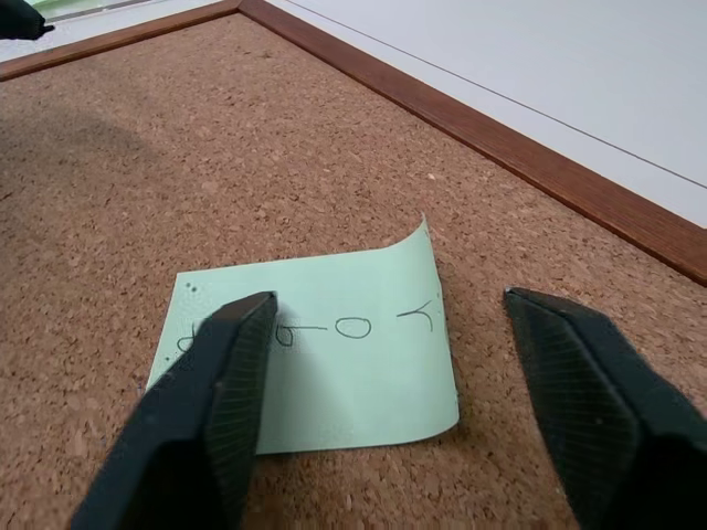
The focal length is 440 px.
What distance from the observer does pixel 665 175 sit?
149 mm

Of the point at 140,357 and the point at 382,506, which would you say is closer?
the point at 382,506

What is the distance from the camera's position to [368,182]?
0.14m

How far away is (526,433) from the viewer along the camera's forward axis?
88 mm

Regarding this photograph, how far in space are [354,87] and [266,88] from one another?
38 millimetres

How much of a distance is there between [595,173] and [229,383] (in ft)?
0.42

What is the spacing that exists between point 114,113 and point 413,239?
5.62 inches

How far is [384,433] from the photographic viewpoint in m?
0.09

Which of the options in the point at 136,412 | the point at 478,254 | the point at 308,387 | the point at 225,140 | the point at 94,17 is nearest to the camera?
the point at 136,412

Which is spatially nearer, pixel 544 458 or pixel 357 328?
pixel 544 458

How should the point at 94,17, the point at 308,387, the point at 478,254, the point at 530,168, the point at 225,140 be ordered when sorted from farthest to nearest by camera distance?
the point at 94,17 → the point at 225,140 → the point at 530,168 → the point at 478,254 → the point at 308,387

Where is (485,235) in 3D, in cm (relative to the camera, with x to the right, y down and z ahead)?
(3.9, -0.9, 12.4)

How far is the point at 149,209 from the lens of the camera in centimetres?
13.9

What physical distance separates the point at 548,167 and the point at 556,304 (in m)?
0.07

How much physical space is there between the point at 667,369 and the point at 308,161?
0.12m

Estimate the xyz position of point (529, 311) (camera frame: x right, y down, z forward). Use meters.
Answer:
(0.038, 0.010, 0.091)

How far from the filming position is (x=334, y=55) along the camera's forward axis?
0.20m

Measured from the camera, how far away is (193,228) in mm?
132

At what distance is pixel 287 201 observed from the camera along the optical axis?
13.8cm

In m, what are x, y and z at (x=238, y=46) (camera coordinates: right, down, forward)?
(-0.056, -0.111, 0.218)

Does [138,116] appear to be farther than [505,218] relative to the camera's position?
Yes

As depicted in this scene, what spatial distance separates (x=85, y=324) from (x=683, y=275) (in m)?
0.15

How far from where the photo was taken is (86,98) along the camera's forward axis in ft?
0.62
